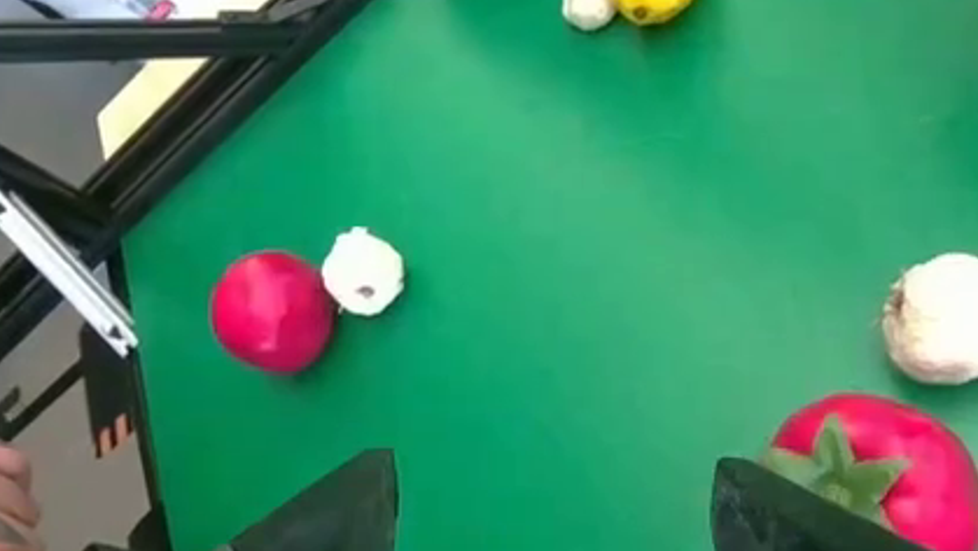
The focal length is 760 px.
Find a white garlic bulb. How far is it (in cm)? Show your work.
Position in the image: (365, 264)
Endpoints: (334, 245), (390, 301)
Size in the image = sqrt((390 - 334)^2 + (301 - 245)^2) = 79 px
Real size ≈ 4.3 cm
Depth = focal length * real size / size in the image = 760 * 4.3 / 79 = 41.4 cm
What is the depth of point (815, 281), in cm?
31.5
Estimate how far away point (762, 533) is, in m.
0.090
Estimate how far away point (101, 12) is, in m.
2.005
